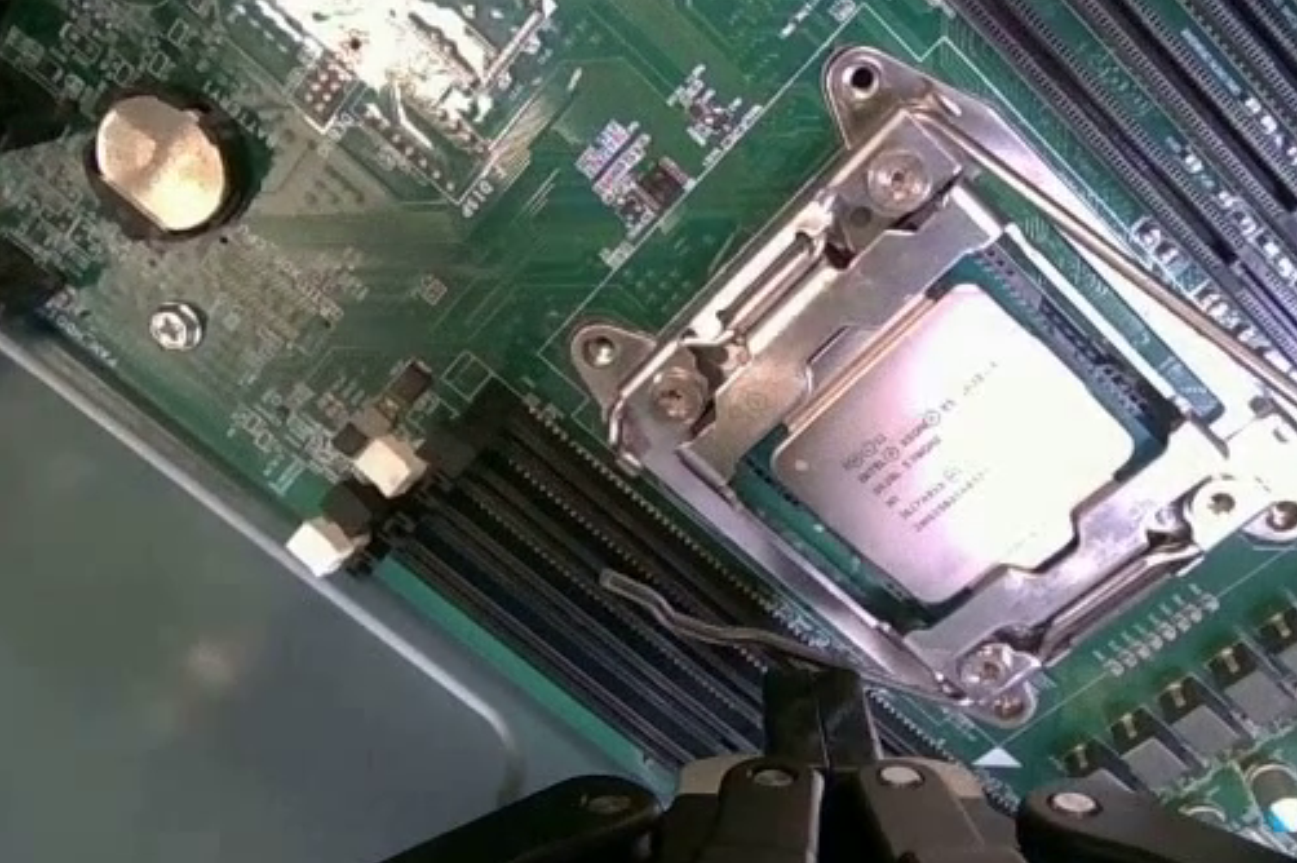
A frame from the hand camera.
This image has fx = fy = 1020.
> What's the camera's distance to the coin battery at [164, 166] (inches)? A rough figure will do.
6in
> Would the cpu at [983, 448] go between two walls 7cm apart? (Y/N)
Y
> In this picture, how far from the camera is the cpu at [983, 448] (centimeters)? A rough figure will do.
15cm
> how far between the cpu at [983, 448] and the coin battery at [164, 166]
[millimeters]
129mm
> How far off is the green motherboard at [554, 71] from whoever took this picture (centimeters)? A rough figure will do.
14cm
